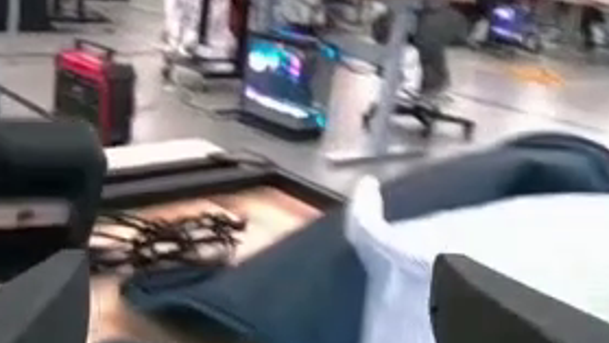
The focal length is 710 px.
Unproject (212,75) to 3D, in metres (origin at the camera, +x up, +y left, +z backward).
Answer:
(0.606, 0.587, -4.446)

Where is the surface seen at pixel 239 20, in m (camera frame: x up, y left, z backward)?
(0.912, 0.407, -4.292)

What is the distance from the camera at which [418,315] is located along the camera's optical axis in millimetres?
271

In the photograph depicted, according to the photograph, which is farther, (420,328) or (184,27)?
(184,27)

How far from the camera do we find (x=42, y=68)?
4.036 metres

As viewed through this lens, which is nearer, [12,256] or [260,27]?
[12,256]

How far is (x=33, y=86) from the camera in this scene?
3.645 metres

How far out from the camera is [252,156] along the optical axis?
83.6 centimetres

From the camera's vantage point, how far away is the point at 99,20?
198.52 inches

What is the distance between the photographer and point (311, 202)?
0.760 m

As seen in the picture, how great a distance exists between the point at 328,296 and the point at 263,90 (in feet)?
11.332

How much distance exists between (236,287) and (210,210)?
0.335 meters

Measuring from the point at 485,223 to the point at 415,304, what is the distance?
4.7 centimetres

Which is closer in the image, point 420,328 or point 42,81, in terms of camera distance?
point 420,328

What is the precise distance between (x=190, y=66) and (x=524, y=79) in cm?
233.2

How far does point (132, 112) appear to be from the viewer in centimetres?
306.0

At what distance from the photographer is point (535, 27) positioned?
556.5 cm

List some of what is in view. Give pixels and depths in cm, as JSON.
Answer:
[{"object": "backpack", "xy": [313, 309], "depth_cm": 34.4}]
